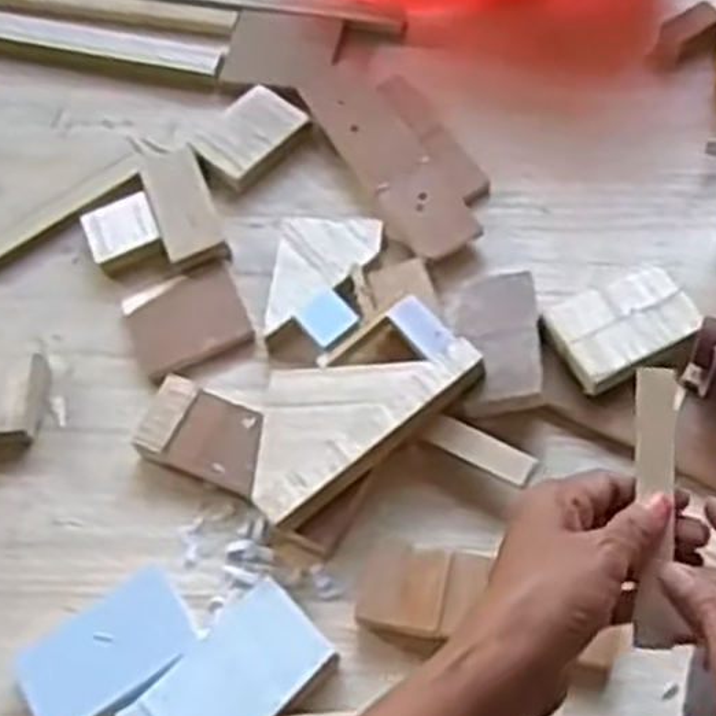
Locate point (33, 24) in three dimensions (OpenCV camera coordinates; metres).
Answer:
(-0.229, -0.238, 0.786)

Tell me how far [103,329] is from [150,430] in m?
0.082

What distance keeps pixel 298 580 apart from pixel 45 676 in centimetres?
12.3

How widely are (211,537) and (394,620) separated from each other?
10.9cm

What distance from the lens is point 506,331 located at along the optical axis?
0.599 m

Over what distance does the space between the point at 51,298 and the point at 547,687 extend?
40.0 centimetres

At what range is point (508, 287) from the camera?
0.621m

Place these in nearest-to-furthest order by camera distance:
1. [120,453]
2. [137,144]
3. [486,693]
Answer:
1. [486,693]
2. [120,453]
3. [137,144]

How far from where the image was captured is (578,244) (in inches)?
25.38

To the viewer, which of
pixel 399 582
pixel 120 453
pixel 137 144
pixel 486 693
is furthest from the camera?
pixel 137 144

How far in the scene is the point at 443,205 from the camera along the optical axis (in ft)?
2.139

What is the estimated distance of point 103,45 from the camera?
0.769m

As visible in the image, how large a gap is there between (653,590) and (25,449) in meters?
0.357

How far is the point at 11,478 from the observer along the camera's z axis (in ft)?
2.068

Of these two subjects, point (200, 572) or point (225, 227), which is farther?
point (225, 227)

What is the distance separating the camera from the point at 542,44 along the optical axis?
0.717 metres

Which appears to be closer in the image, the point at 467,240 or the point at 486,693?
the point at 486,693

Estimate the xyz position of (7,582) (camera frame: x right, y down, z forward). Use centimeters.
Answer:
(-17.5, 11.1, 60.1)

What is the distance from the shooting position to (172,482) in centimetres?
61.7

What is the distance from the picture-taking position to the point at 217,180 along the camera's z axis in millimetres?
697

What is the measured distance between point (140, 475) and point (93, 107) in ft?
0.877

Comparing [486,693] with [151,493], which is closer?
[486,693]

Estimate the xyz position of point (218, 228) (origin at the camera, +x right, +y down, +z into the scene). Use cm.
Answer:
(-8.2, -7.8, 66.1)
